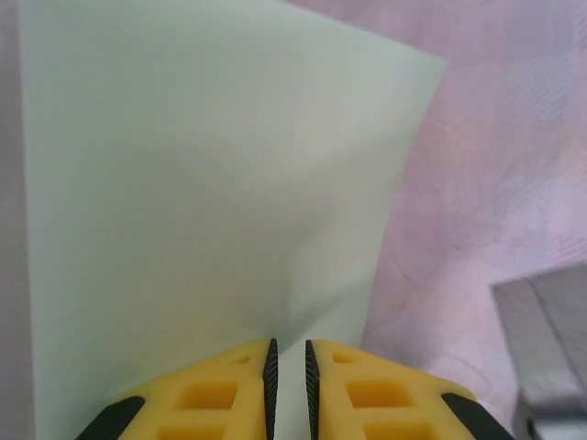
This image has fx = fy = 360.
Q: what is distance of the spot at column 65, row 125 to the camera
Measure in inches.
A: approximately 2.5 inches
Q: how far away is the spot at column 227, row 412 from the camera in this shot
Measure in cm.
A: approximately 5.8 centimeters
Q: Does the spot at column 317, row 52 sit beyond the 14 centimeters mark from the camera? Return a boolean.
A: false
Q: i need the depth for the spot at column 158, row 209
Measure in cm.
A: approximately 7.7 centimeters
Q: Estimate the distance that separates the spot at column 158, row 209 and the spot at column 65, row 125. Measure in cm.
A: approximately 2.3 centimeters
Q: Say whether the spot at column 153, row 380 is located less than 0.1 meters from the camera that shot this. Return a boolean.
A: true
